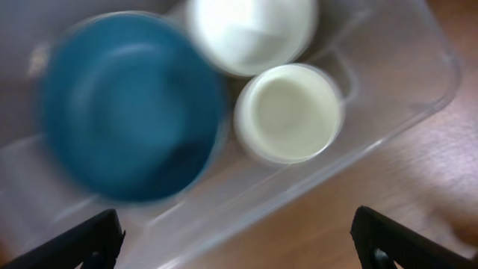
width of the bowl at (133,104) (mm)? Just the number.
195
What depth does the camera see the bowl at (133,104) at (mm)? Just the number.
305
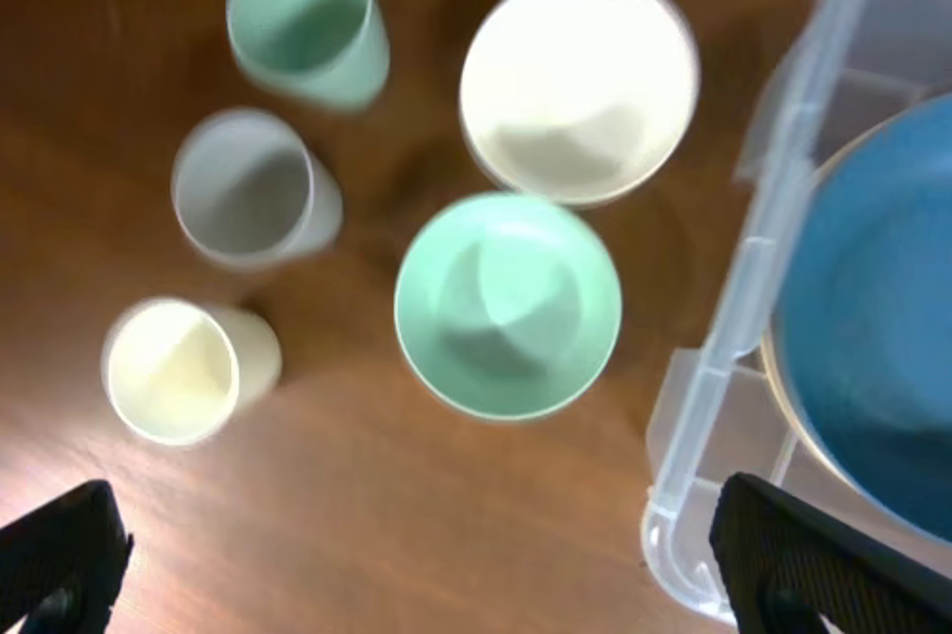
width of the green bowl (mm)? Just the number.
121
What depth does the camera see the green bowl at (mm)? Just the number.
377
